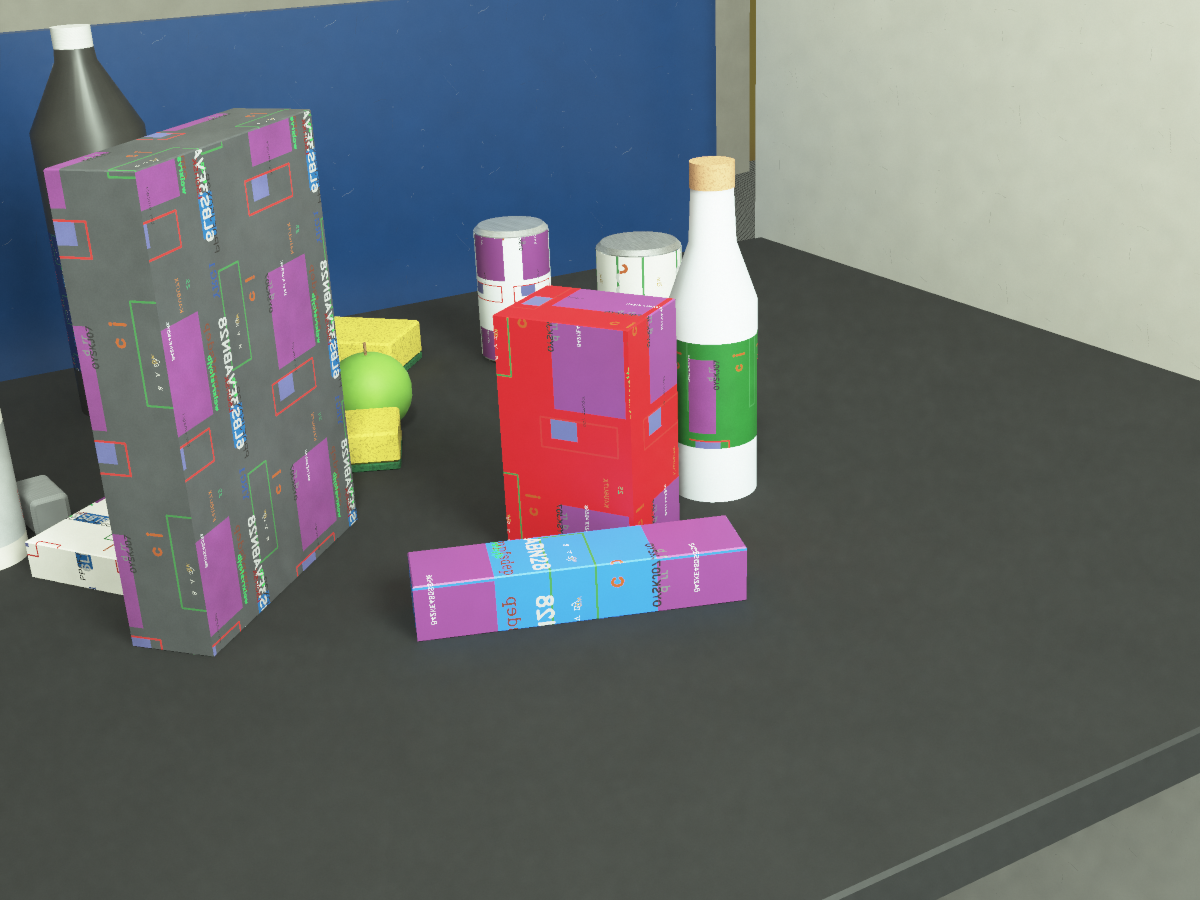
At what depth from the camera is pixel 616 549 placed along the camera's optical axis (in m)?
0.842

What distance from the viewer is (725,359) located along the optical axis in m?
0.945

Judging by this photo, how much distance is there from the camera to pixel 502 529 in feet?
3.139

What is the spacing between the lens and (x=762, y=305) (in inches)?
55.49

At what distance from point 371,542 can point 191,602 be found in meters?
0.165

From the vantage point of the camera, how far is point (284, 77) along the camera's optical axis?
144.5 centimetres

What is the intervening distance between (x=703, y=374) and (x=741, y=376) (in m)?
0.026

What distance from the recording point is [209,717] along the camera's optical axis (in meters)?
0.757

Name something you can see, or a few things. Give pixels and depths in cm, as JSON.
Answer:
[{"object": "plug", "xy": [42, 503], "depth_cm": 96.4}]

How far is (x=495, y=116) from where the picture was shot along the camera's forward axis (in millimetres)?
1575

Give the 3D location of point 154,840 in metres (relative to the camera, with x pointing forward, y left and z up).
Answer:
(0.661, 0.208, -0.182)

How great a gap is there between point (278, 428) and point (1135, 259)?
0.744 metres

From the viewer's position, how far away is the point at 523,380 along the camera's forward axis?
0.871 meters

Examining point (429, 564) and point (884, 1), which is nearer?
point (429, 564)

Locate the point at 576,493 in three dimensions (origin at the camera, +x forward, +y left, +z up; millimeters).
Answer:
(883, 15, -27)

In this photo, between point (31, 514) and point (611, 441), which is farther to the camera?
point (31, 514)

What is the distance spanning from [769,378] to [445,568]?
1.541 ft

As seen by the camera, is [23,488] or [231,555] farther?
[23,488]
